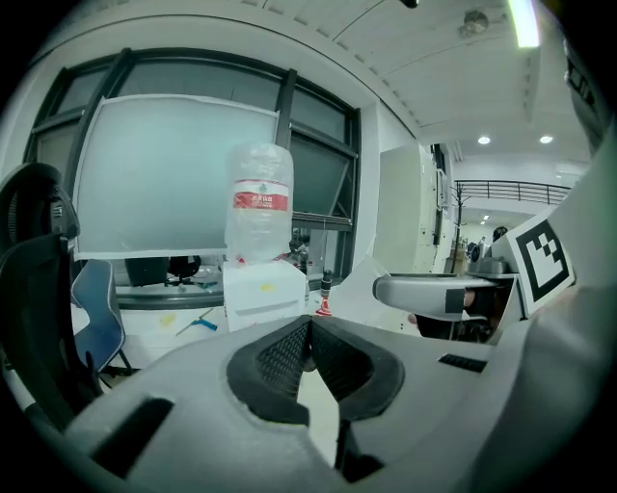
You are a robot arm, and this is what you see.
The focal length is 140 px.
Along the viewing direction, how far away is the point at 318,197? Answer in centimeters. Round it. I'd say 149 centimeters.
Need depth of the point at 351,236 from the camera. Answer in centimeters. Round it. Approximately 158 centimeters.
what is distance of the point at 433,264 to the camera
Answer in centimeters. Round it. About 144 centimeters.
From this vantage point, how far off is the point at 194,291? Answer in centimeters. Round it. That's 102 centimeters.
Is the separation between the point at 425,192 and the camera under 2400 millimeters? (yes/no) Yes.
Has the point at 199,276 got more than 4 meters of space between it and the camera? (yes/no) No.
